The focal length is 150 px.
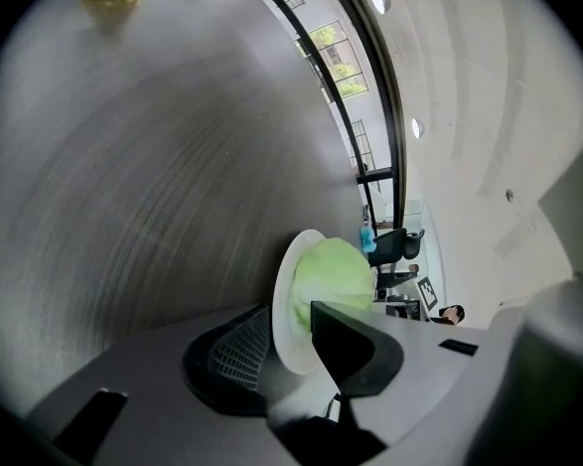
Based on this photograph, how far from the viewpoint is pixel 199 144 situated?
0.209ft

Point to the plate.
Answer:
(287, 318)

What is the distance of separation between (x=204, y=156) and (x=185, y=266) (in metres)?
0.055

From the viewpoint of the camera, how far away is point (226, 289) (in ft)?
0.242

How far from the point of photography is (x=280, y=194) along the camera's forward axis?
0.124 metres

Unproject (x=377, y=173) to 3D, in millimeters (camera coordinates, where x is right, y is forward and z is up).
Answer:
(467, 710, 322)

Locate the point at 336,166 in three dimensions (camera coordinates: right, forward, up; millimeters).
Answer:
(104, 324, 155)

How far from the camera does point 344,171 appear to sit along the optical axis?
0.404 meters

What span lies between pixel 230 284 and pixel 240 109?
0.392ft

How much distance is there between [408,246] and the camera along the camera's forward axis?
3.084 ft

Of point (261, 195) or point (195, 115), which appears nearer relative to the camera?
point (195, 115)

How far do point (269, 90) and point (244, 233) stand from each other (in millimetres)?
155

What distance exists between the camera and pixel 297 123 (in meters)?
0.171

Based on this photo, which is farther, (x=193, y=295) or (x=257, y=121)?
(x=257, y=121)

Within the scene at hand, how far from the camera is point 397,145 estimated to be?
51.1cm

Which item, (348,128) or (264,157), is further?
(348,128)

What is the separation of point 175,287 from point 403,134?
78.3 centimetres

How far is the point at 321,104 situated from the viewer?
1.007 feet
